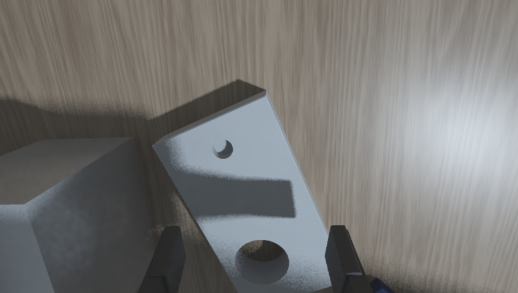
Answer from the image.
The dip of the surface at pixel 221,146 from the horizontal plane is 0 deg.
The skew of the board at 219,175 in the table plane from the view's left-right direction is 66 deg.
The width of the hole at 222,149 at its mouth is 1.0 centimeters.
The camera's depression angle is 71 deg.
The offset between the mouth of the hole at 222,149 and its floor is 0.5 centimeters.
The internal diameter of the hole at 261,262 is 2.9 centimeters.
